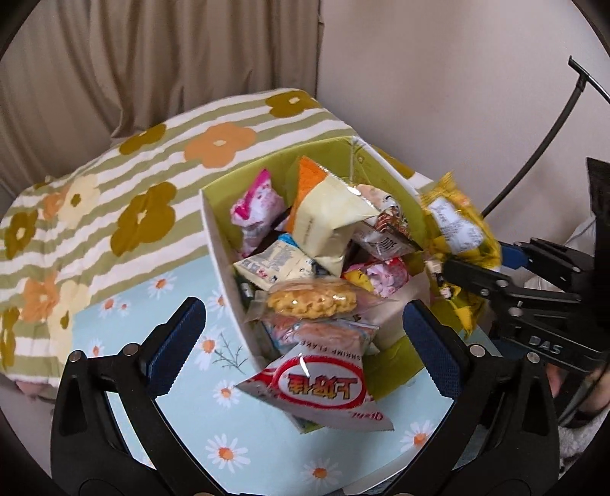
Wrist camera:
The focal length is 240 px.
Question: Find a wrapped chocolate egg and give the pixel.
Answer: No wrapped chocolate egg visible

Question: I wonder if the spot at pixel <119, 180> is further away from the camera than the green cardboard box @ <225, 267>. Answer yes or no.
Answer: Yes

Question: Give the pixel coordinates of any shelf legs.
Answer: Not in this picture

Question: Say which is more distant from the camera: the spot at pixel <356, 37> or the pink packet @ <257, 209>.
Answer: The spot at pixel <356, 37>

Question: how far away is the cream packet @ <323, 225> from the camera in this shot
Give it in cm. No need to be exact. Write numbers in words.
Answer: Twenty-three centimetres

